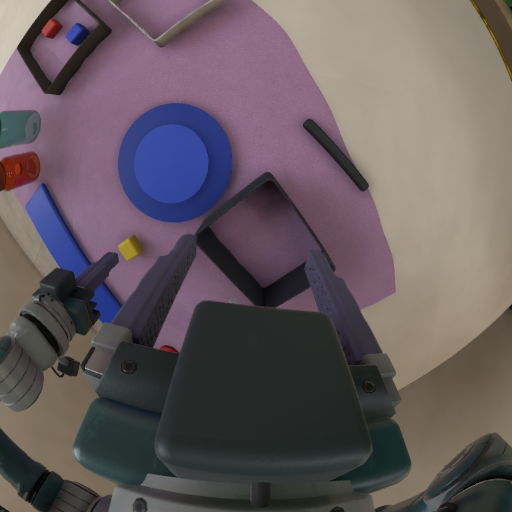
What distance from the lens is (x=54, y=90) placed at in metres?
0.218

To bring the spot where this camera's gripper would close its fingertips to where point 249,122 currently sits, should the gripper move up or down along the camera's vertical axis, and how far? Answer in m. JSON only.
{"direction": "up", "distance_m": 0.186}

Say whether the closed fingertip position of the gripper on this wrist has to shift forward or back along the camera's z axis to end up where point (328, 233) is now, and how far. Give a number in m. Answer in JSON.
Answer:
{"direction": "forward", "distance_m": 0.201}

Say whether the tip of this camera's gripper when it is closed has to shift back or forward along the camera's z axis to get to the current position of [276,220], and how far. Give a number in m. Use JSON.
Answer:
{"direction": "forward", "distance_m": 0.187}

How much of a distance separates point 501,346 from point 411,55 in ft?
5.758

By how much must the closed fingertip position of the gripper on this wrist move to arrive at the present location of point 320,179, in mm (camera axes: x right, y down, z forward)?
(100, -113, 162)

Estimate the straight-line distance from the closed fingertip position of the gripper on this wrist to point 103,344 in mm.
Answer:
121

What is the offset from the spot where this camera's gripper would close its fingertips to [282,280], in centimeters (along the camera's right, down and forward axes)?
(4.7, 4.4, 22.0)

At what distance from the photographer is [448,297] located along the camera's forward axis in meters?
0.440

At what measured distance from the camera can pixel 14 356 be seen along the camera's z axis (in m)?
0.107

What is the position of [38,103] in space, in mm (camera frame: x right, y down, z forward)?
(-425, -298, 242)

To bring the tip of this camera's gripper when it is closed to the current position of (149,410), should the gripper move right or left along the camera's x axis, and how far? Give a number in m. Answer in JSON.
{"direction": "left", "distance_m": 0.022}

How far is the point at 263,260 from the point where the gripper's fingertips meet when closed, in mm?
218

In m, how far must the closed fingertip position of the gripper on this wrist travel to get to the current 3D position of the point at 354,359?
0.107

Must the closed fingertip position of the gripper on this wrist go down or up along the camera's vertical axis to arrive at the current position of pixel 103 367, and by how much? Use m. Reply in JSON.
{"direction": "down", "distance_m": 0.037}

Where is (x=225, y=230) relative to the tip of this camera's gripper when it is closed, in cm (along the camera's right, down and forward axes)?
(-4.5, -3.7, 19.4)

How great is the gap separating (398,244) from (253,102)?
0.345 metres

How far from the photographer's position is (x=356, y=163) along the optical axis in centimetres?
31.8

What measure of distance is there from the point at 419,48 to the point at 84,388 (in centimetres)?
214.3

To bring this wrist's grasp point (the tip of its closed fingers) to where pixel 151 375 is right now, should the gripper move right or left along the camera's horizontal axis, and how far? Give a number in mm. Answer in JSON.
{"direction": "left", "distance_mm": 24}
